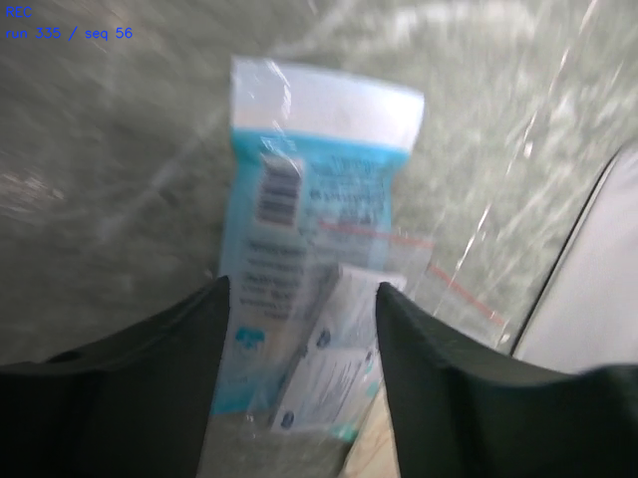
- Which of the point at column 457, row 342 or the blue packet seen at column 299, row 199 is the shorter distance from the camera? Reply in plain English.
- Pretty sure it's the point at column 457, row 342.
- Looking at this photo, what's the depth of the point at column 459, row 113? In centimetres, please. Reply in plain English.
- About 21.4 centimeters.
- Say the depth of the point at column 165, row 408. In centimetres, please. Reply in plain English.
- I'd estimate 8.4 centimeters.
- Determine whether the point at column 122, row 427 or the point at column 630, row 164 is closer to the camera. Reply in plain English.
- That would be the point at column 122, row 427.
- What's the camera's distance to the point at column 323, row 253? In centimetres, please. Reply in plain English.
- Somewhere near 18.8 centimeters.
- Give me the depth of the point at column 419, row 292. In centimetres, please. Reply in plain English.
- It's about 24.1 centimeters away.
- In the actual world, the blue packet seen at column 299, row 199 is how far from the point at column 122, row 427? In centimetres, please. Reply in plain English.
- Just about 12.0 centimeters.
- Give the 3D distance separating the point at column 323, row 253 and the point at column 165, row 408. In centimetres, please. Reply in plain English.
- Estimated: 11.4 centimeters.
